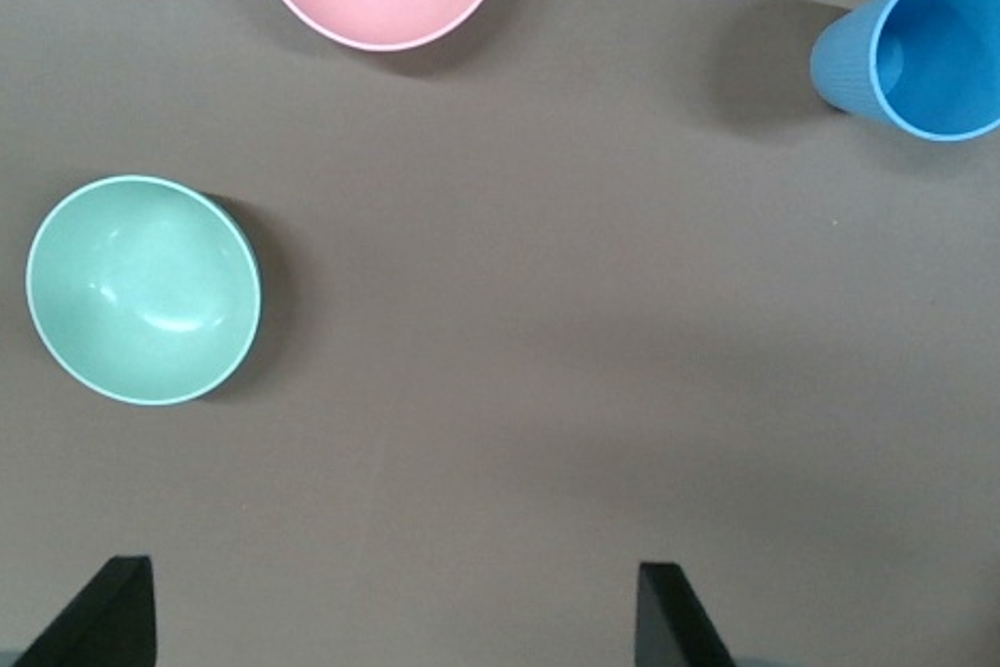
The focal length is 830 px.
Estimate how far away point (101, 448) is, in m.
0.554
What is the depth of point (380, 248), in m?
0.520
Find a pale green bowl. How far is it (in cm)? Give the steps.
Location: (141, 271)
Endpoints: (26, 289), (259, 289)
Size in the image = 259 − 26 = 233 px
Real size ≈ 13.2 cm
Distance from the camera = focal length × real size / size in the image = 830 × 13.2 / 233 = 47.0 cm
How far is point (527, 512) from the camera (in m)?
0.554
